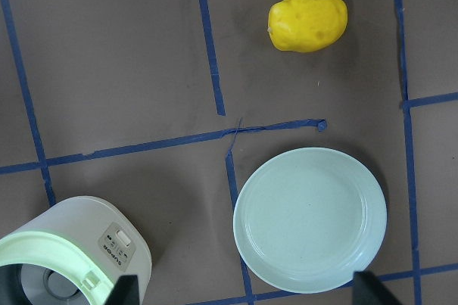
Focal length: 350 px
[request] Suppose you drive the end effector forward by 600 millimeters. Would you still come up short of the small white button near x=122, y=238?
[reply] No
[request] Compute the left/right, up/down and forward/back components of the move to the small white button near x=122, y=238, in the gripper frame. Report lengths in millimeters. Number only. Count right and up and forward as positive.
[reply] -122, -60, 237
